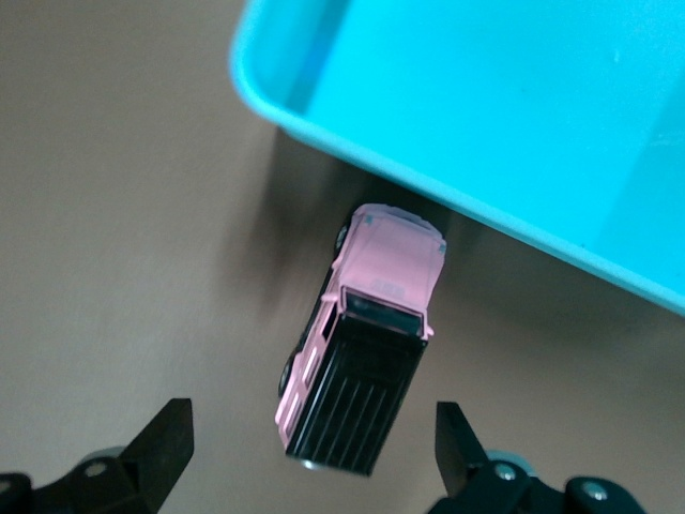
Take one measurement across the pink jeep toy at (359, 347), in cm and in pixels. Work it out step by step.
True span ≈ 12.6 cm
Edges: (311, 466), (413, 215)
Apparent span = √((413 - 311)² + (466 - 215)²) = 271 px
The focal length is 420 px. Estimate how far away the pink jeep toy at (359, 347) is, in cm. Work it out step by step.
Distance = focal length · true span / apparent span = 420 · 12.6 / 271 = 19.5 cm
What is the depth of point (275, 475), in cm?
24.3
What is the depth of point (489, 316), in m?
0.246
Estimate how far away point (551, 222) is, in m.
0.241
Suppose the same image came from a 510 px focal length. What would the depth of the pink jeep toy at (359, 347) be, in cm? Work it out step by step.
Distance = focal length · true span / apparent span = 510 · 12.6 / 271 = 23.7 cm
